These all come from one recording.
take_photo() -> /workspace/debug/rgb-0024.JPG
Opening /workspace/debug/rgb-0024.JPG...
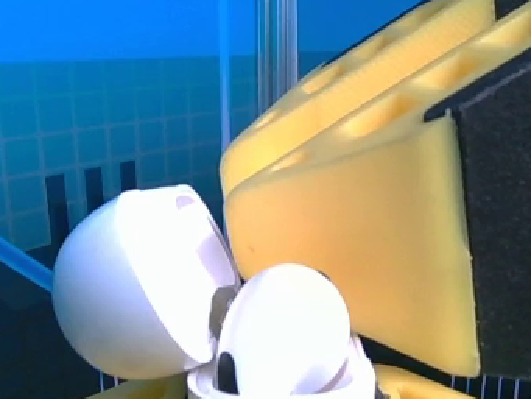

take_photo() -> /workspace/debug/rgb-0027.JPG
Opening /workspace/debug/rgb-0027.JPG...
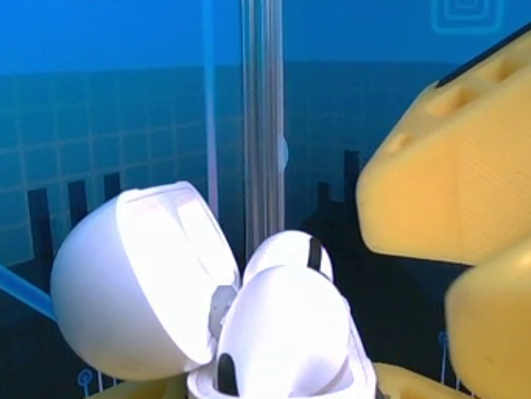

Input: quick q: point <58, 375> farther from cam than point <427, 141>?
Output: yes
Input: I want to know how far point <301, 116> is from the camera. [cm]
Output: 76.6 centimeters
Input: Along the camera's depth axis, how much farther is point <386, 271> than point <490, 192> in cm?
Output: 62.4 centimeters
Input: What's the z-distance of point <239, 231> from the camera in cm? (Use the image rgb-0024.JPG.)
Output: 9.1 centimeters
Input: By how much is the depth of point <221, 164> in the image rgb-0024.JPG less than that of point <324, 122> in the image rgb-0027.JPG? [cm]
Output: 63.0 centimeters
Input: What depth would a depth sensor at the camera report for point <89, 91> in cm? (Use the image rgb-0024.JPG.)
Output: 59.5 centimeters
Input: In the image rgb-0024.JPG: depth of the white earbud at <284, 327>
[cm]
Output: 6.7 centimeters
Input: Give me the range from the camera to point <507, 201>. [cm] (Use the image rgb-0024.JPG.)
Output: 7.0 centimeters
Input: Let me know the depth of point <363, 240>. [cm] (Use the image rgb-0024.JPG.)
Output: 7.8 centimeters
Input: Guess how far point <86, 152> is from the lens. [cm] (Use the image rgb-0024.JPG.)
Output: 60.3 centimeters
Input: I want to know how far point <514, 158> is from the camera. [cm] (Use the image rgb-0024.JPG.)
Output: 6.8 centimeters
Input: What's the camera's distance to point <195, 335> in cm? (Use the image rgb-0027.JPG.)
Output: 6.6 centimeters
